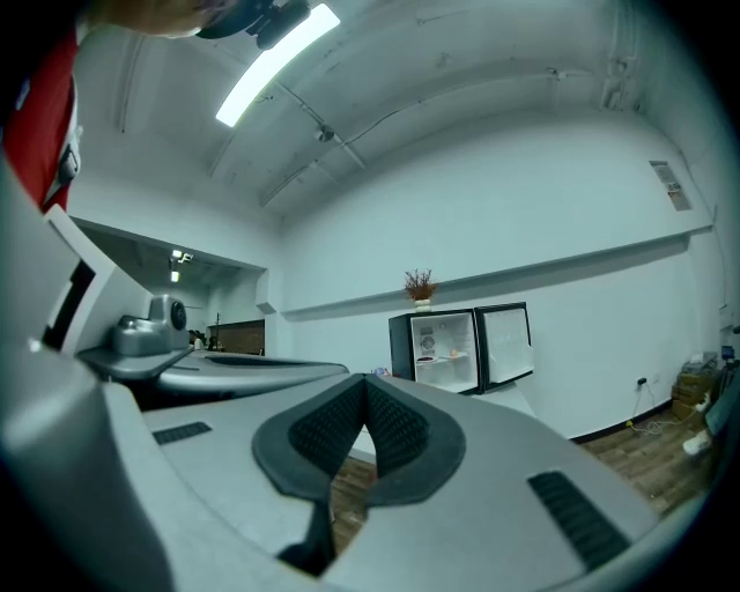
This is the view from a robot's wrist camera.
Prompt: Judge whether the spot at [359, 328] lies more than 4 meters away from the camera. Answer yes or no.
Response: No

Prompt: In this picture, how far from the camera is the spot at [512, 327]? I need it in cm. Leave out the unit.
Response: 85.5

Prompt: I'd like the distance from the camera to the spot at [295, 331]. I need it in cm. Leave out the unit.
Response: 233.2

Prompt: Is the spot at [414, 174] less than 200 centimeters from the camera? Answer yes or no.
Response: Yes

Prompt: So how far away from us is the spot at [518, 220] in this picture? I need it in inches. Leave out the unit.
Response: 39.5

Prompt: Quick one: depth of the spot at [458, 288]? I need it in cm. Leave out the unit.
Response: 134.2

